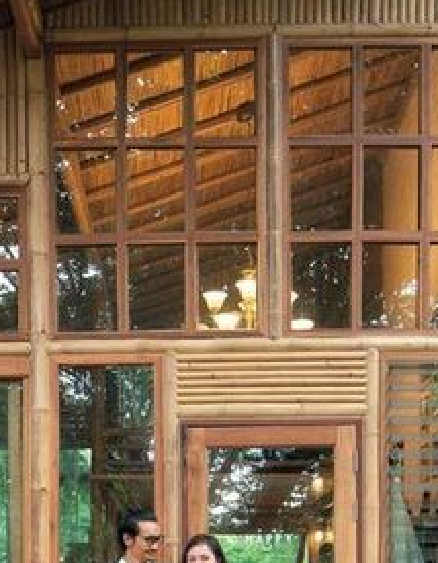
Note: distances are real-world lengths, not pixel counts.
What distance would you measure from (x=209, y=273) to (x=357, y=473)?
1.24m

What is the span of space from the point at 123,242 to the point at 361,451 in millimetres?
1577

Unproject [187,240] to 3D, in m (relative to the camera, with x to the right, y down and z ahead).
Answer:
(-0.16, -0.21, 6.07)

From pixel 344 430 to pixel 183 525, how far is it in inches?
36.6

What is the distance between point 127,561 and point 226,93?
95.3 inches

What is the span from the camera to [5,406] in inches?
235

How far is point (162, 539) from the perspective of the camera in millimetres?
5868

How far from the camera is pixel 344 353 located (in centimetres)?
603

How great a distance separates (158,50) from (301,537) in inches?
102

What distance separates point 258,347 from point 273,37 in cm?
158

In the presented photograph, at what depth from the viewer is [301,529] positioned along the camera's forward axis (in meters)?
5.98

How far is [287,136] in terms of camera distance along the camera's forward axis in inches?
242

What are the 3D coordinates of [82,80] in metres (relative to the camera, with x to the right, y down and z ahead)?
(-0.70, -1.03, 6.19)

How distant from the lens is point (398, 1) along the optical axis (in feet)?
20.6

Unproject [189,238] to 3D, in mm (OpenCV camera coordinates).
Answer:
(-151, -216, 6070)

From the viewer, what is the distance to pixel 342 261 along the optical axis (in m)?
6.14

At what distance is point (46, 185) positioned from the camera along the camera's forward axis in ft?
19.9

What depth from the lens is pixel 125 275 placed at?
604cm
